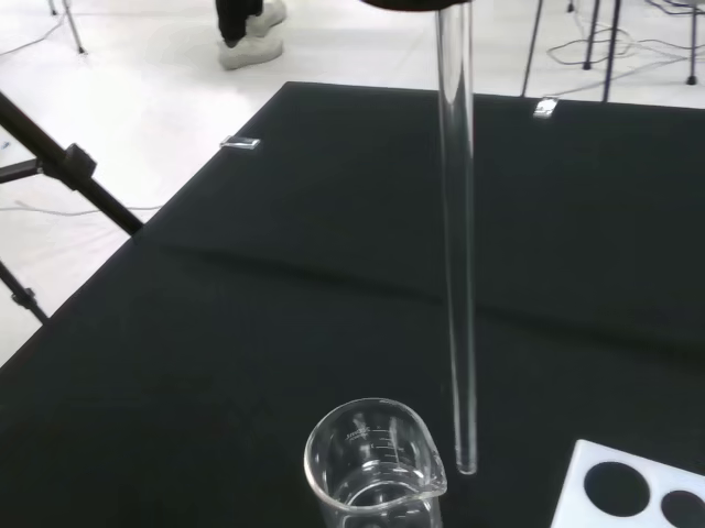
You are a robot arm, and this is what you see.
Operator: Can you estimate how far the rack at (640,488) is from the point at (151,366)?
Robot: Around 38.0 cm, point to point.
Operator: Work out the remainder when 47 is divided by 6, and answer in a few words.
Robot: The remainder is 5
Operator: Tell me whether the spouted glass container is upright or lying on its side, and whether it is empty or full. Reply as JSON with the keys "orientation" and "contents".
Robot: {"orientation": "upright", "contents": "empty"}
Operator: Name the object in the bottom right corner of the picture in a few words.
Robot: White rack with round holes
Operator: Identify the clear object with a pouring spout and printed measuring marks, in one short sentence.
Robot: It is a glass beaker.
